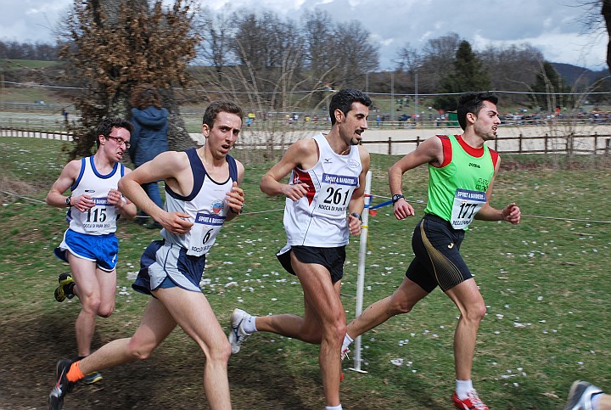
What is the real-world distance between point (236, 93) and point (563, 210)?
733cm

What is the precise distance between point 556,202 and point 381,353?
8.33 meters

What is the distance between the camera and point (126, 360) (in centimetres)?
425

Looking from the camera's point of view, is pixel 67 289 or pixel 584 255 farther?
pixel 584 255

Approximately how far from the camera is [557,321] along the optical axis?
245 inches

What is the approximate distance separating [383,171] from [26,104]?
13635mm

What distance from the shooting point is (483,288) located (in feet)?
24.2

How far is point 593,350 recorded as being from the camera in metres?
5.47

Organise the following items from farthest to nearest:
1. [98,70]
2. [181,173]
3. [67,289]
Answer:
1. [98,70]
2. [67,289]
3. [181,173]

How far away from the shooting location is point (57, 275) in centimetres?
797

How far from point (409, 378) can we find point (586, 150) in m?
13.5

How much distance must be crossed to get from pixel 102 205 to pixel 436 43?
56074mm

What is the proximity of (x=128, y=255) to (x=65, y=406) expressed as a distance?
13.5 ft

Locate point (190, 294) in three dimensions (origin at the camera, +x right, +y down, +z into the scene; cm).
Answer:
(-70, 54, 388)

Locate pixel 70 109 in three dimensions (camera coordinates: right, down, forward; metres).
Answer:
(-4.47, -1.82, 12.09)

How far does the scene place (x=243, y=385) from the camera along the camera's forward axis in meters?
4.94

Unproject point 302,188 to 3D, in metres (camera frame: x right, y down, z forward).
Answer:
(-0.02, -0.11, 4.29)

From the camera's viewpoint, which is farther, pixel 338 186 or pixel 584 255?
pixel 584 255

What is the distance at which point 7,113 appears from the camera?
877 inches

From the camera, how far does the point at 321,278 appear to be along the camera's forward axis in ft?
14.0

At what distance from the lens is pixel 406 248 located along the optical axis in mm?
9297

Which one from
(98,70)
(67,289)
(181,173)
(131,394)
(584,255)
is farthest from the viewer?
(98,70)

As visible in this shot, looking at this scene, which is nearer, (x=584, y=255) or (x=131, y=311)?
(x=131, y=311)
